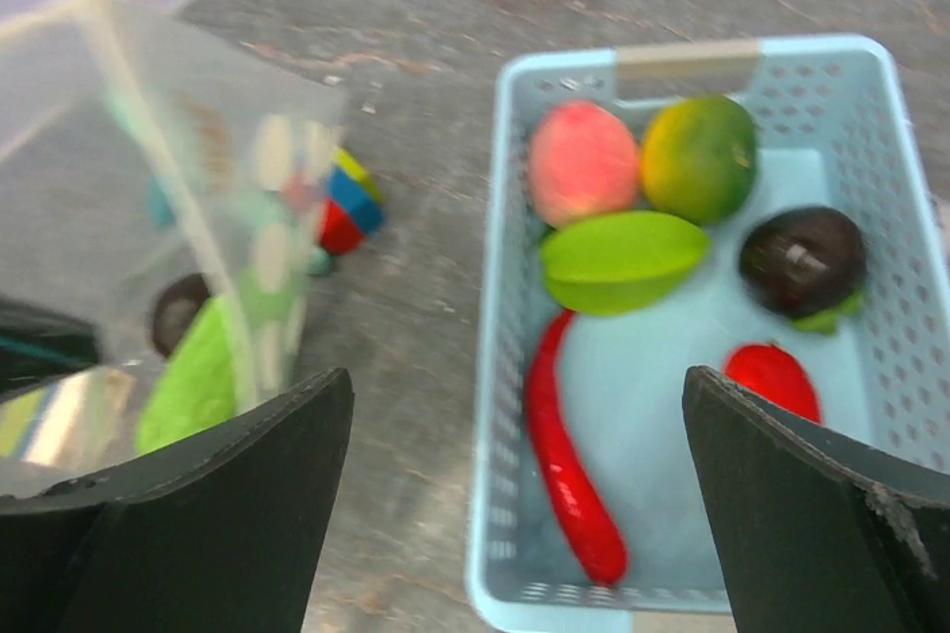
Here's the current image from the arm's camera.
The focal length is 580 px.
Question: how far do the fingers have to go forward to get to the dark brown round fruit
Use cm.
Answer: Approx. 12.7 cm.

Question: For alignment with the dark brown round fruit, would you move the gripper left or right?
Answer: Right.

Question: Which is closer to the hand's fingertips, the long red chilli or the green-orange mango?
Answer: The long red chilli.

